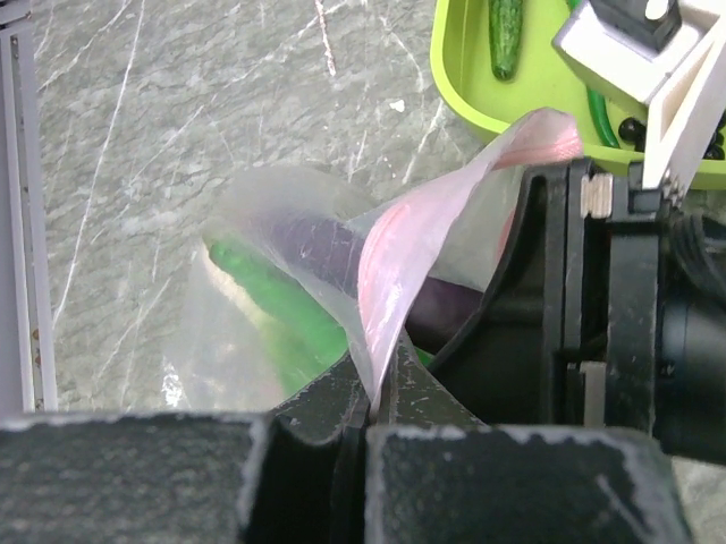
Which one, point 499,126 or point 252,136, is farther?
point 252,136

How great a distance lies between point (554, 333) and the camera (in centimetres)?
11.9

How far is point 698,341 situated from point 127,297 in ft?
1.342

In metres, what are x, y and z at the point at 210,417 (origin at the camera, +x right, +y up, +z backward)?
(-0.011, -0.010, -0.036)

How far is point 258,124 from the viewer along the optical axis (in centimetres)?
42.7

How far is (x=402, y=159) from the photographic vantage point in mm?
390

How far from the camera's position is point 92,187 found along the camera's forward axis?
44.8cm

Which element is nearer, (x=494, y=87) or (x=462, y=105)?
(x=462, y=105)

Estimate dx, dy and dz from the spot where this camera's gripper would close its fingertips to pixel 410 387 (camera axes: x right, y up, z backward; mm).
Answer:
(1, -3, 57)

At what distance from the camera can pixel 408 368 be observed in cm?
10.3

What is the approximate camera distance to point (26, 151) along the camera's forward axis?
1.607ft

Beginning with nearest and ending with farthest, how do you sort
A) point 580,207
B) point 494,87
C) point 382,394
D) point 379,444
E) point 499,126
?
point 379,444, point 382,394, point 580,207, point 499,126, point 494,87

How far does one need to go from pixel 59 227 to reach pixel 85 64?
0.530ft

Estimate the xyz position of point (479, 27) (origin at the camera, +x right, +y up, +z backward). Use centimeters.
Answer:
(9.4, 19.6, -38.4)

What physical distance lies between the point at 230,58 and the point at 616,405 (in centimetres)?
44.4

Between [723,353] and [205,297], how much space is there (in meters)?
0.351

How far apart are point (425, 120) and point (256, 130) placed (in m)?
0.144

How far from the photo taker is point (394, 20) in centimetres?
42.2

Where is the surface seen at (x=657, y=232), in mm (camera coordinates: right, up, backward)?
(65, 9, -102)

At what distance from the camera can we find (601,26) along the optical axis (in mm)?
131

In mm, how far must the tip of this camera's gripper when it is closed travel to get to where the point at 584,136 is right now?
289

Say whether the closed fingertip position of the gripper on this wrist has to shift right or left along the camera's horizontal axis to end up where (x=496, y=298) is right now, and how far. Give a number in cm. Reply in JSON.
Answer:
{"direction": "right", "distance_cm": 2.9}

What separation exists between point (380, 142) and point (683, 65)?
29.3 centimetres

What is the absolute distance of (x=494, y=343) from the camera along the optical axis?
0.140m

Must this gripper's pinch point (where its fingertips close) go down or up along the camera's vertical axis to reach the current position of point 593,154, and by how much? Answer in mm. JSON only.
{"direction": "up", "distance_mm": 88}

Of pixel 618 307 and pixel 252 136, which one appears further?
pixel 252 136

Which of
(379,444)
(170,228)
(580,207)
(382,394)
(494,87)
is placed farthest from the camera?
(170,228)
